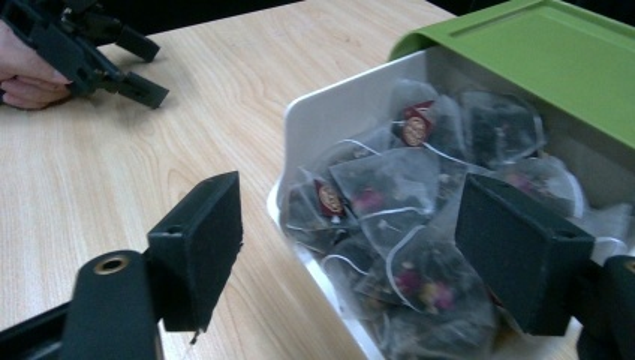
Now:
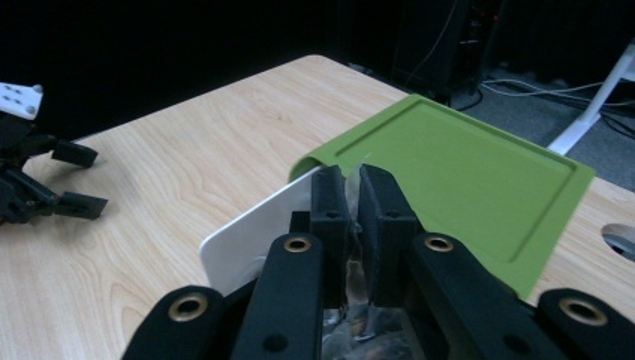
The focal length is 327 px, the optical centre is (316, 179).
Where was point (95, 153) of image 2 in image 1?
[157, 47]
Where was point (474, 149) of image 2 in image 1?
[618, 52]
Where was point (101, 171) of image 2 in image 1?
[161, 67]
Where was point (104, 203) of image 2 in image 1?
[165, 92]
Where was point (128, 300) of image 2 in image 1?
[185, 186]
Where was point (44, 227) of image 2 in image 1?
[105, 109]
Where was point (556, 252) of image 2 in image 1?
out of view
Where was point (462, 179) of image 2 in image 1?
[606, 77]
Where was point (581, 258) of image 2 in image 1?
out of view
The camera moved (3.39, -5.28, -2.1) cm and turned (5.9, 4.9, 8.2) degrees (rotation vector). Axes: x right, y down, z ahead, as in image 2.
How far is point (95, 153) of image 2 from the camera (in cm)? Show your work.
Match in image 1: (157, 47)
Lens distortion: small
Without the rotation = (157, 47) rotated by (-5.9, -4.9, -8.2) degrees = (111, 105)
Parallax in y = 105 - 153 = -48 px
Pixels from centre = 105 - 179 = -74 px
Depth = (focal length · move down - pixels from centre · move ahead) / parallax = (327 · (-5.28) - (-74) · (-2.1)) / (-48) = (-1726.56 - 155.4) / (-48) = -1881.96 / (-48) = 39.2 cm
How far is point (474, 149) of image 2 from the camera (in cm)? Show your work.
Match in image 1: (618, 52)
Lens distortion: small
Without the rotation = (618, 52) rotated by (-5.9, -4.9, -8.2) degrees = (544, 61)
Parallax in y = 61 - 149 = -88 px
Pixels from centre = 61 - 179 = -118 px
Depth = (focal length · move down - pixels from centre · move ahead) / parallax = (327 · (-5.28) - (-118) · (-2.1)) / (-88) = (-1726.56 - 247.8) / (-88) = -1974.36 / (-88) = 22.4 cm
